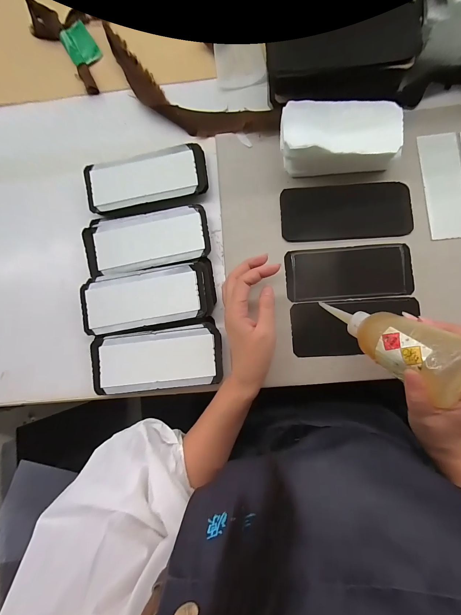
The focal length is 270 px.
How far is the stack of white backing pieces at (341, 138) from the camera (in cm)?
35.7
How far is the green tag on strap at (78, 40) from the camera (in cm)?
42.0
